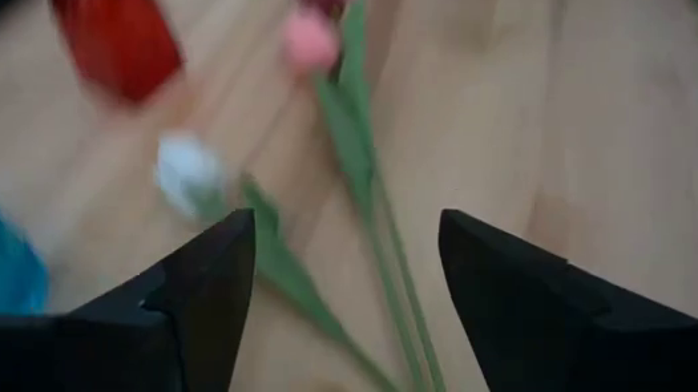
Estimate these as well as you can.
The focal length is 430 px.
If the gripper moves 6 cm in the direction it points, is it still short of the green stems at x=350, y=166, or not? (yes/no) yes
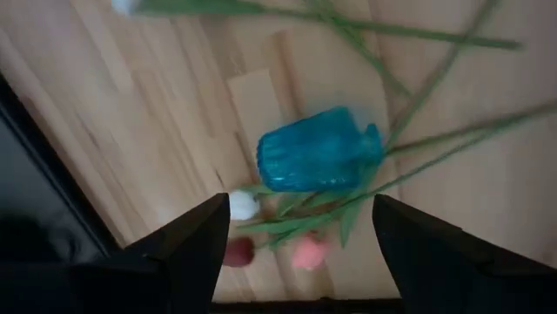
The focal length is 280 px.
If the gripper moves 20 cm in the direction it points, is it still short of the toppled blue vase at x=318, y=149, or not? (yes/no) no
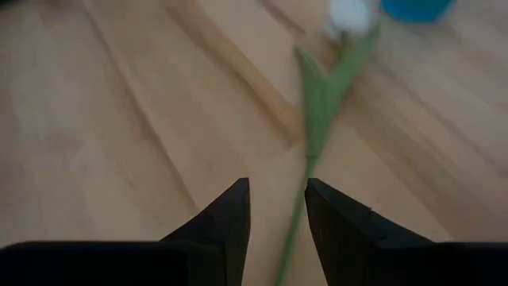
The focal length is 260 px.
If the gripper moves 6 cm in the direction it points, is it still short of the stem at x=298, y=214, or not? (yes/no) no
